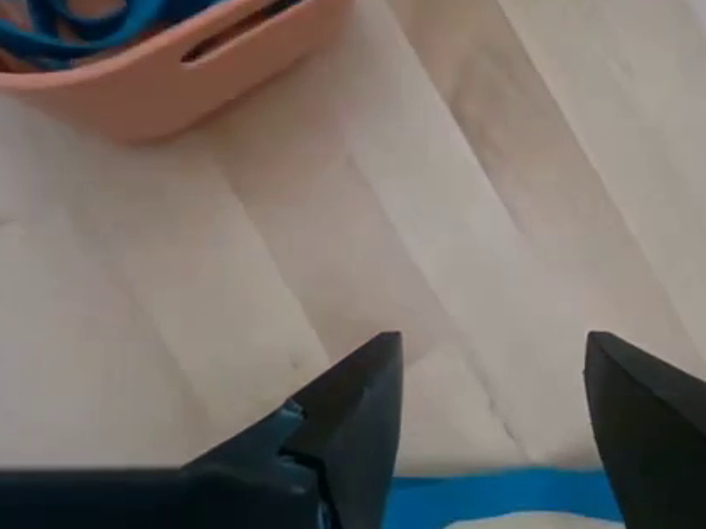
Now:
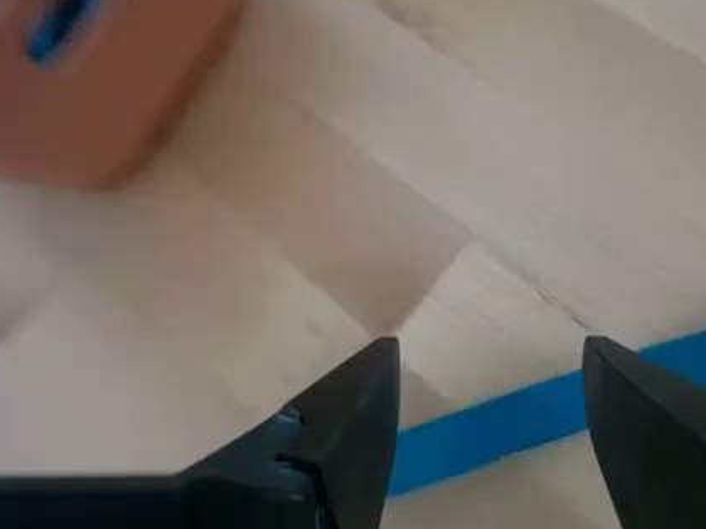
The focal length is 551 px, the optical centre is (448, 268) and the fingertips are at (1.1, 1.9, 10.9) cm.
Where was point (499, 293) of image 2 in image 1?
[457, 386]
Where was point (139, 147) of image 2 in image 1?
[187, 125]
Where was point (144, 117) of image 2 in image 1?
[215, 109]
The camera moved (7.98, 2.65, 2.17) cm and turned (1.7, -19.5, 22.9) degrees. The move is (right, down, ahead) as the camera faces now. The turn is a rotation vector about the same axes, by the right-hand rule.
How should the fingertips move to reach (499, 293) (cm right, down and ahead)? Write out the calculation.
Match in image 1: (457, 386)
Lens distortion: small
With the camera's turn undone = (457, 386) rotated by (-1.7, 19.5, -22.9) degrees = (704, 360)
Disparity in x = 704 − 499 = 205 px
Pixels from centre = 704 − 448 = 256 px
Depth = (focal length × move right − pixels from centre × move ahead) ÷ disparity = (551 × 7.98 − 256 × 2.17) ÷ 205 = (4396.98 − 555.52) ÷ 205 = 3841.46 ÷ 205 = 18.7 cm
Right of the camera = (x − centre x) × depth ÷ focal length = (499 − 448) × 18.7 ÷ 551 = 1.7 cm
Down from the camera = (y − centre y) × depth ÷ focal length = (293 − 268) × 18.7 ÷ 551 = 0.8 cm
Offset = (right, down, depth) − fingertips = (1.7, 0.8, 18.7) − (1.1, 1.9, 10.9) = (0.6, -1.1, 7.8) cm
Would closing now pinch that exact spot? no
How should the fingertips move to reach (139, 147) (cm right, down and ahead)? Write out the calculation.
Match in image 1: (187, 125)
Lens distortion: small
With the camera's turn undone = (187, 125) rotated by (-1.7, 19.5, -22.9) degrees = (361, 222)
Disparity in x = 361 − 139 = 222 px
Pixels from centre = 361 − 448 = -87 px
Depth = (focal length × move right − pixels from centre × move ahead) ÷ disparity = (551 × 7.98 − (-87) × 2.17) ÷ 222 = (4396.98 − (-188.79)) ÷ 222 = 4585.77 ÷ 222 = 20.7 cm
Right of the camera ≈ -11.8 cm
Down from the camera ≈ -4.6 cm
Offset = (right, down, depth) − fingertips = (-11.8, -4.6, 20.7) − (1.1, 1.9, 10.9) = (-12.9, -6.5, 9.8) cm
Would closing now pinch that exact spot? no
